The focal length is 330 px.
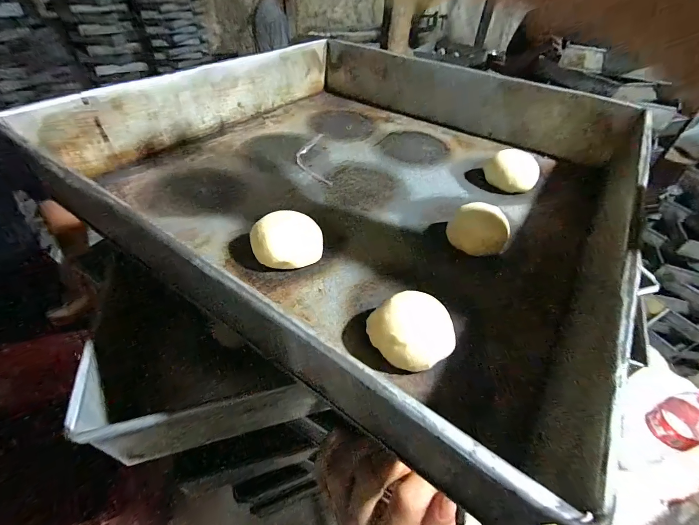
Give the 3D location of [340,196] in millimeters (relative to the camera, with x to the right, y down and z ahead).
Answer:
(-8, -65, 322)

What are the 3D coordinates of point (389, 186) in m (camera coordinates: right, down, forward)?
(0.042, -0.078, 0.342)

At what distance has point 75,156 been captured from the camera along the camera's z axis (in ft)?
0.956

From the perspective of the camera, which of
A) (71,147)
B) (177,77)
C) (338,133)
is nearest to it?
(71,147)

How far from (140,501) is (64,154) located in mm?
520

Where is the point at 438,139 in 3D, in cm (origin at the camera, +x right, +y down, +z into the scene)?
(11.5, -15.8, 42.4)

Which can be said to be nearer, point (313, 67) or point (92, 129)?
point (92, 129)

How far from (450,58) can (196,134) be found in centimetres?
32.1

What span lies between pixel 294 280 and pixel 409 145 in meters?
0.262

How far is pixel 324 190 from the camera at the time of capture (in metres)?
0.327

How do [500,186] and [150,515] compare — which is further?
[150,515]

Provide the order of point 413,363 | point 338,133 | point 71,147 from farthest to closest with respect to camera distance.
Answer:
point 338,133 → point 71,147 → point 413,363

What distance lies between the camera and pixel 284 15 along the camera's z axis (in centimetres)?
189.5

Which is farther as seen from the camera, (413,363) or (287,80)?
(287,80)

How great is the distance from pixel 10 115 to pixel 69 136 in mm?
38

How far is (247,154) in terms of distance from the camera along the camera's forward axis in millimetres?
371

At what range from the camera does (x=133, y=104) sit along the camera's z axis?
314 mm

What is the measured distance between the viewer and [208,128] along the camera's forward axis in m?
0.388

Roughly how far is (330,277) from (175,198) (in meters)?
0.170

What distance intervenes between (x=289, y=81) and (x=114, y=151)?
25.1 centimetres

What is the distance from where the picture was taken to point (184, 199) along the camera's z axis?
0.300 metres

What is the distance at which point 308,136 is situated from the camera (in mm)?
414

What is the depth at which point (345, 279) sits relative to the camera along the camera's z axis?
0.803ft
